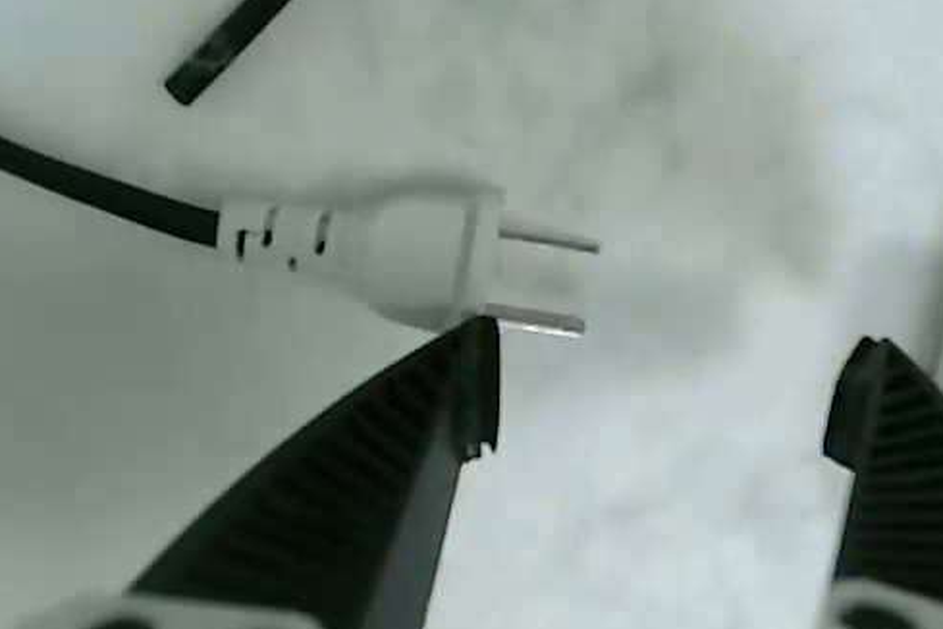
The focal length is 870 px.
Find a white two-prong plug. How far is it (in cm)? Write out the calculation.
Pixel: (415, 255)
Opposite edges: (405, 324), (410, 194)
Size in the image = √((410 − 405)² + (324 − 194)²) = 130 px
Physical size ≈ 2.0 cm
Distance from the camera = focal length × physical size ÷ size in the image = 870 × 2.0 ÷ 130 = 13.4 cm
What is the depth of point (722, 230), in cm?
13.8
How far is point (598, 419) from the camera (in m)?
0.143
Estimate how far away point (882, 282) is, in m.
0.139
